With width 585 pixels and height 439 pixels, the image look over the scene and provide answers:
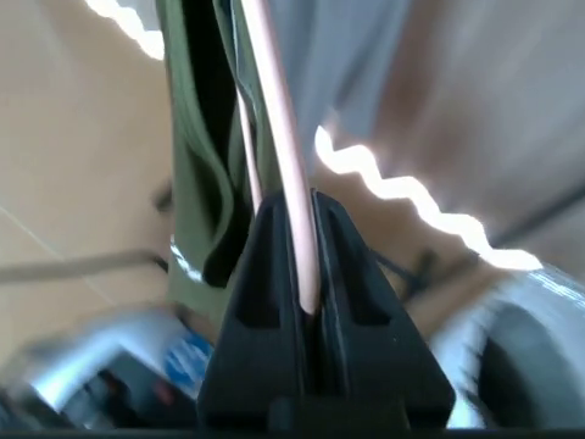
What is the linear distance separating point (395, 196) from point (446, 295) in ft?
1.03

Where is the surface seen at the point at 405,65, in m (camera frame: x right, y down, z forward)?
(0.248, -0.338, 0.883)

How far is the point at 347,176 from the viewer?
47.74 inches

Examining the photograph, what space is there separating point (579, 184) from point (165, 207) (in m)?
1.03

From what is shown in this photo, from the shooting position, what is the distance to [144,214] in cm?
115.7

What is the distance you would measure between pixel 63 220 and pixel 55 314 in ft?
0.90

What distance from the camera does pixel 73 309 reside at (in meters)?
1.04

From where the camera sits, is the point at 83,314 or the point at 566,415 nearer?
the point at 566,415

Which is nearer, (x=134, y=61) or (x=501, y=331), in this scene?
(x=501, y=331)

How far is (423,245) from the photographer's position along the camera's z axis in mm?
1157

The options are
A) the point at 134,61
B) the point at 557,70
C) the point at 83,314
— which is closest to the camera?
the point at 557,70

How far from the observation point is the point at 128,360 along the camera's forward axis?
0.78 m

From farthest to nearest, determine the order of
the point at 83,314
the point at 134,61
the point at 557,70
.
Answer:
the point at 134,61
the point at 83,314
the point at 557,70

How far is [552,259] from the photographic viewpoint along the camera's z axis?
1.08 m

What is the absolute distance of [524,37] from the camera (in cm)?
69.1

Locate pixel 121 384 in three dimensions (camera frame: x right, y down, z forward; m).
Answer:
(-0.342, 0.331, 0.768)

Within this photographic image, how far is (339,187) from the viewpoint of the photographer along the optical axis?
119.9 cm

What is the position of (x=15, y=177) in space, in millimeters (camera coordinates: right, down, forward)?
(-859, -130, 1174)

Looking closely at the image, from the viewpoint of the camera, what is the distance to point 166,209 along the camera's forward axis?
46.11 inches

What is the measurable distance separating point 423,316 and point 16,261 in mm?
1150

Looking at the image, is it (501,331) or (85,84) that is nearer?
(501,331)

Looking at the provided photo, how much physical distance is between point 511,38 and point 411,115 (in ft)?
0.99

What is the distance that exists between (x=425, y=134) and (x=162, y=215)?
76.1 centimetres
